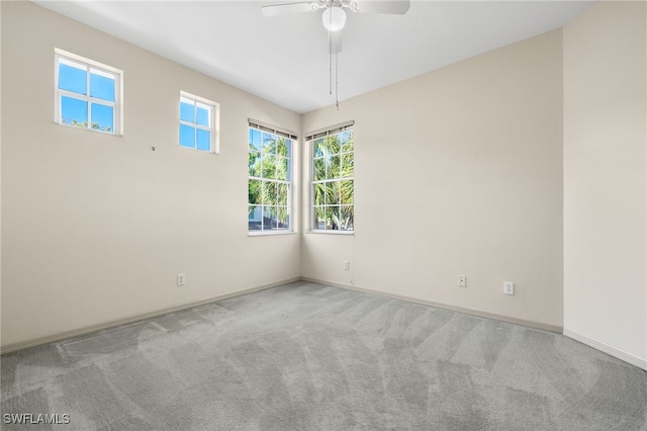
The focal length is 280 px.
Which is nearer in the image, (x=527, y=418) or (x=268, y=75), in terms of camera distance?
(x=527, y=418)

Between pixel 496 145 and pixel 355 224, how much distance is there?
6.59ft

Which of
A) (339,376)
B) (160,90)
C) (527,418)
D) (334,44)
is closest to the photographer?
(527,418)

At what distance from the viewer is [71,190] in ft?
8.19

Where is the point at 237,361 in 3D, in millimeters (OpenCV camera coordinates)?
(-651, 1100, 2088)

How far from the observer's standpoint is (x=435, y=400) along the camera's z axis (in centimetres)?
163

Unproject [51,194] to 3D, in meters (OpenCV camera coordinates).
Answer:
(-2.35, -0.18, 2.39)

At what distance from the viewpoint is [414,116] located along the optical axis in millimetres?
3580

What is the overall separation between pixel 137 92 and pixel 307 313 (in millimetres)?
2991

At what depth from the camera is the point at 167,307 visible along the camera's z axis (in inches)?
123

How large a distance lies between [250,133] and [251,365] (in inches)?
126

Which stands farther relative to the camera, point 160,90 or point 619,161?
point 160,90

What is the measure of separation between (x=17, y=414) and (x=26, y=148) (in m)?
1.96

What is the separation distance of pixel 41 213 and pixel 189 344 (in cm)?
167

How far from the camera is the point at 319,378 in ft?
6.08

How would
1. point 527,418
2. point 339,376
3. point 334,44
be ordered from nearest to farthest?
1. point 527,418
2. point 339,376
3. point 334,44

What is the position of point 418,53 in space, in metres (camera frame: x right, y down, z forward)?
(1.03, -1.77, 3.02)

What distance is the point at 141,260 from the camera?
2932mm

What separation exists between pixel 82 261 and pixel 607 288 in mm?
4521

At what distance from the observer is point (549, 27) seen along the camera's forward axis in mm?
2631

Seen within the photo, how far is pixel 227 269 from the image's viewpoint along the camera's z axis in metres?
3.74

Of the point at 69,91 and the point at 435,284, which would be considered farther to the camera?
the point at 435,284

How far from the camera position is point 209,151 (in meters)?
3.61
